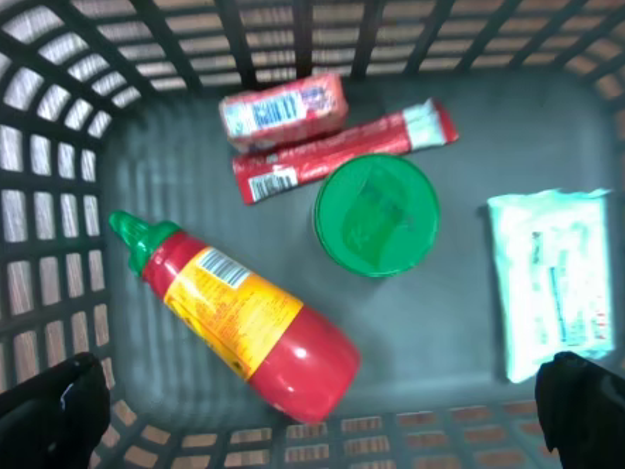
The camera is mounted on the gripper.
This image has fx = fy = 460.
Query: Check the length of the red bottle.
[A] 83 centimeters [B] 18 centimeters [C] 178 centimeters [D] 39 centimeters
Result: [B] 18 centimeters
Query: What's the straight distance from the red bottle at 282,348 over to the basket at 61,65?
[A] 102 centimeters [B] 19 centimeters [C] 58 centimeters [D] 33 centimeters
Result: [B] 19 centimeters
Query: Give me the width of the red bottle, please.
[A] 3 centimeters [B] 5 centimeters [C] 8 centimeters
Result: [B] 5 centimeters
